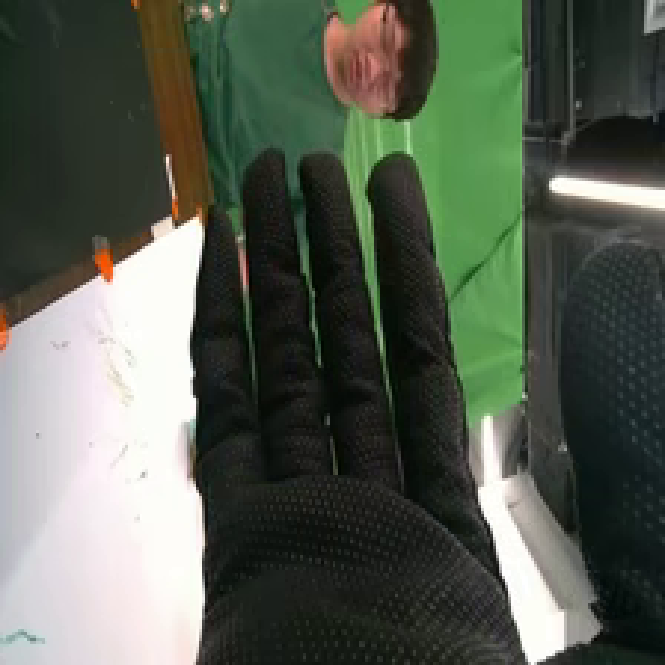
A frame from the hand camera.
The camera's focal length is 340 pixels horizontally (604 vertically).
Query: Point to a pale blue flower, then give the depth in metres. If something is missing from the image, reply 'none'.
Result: none
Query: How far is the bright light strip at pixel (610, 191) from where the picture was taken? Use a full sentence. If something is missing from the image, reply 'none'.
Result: Measured from the camera, the bright light strip at pixel (610, 191) is 1.78 m away.
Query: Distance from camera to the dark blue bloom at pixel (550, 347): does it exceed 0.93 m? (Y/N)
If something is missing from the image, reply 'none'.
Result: none
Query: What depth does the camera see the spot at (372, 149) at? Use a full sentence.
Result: From the viewpoint of this photo, the spot at (372, 149) is 1.29 m away.
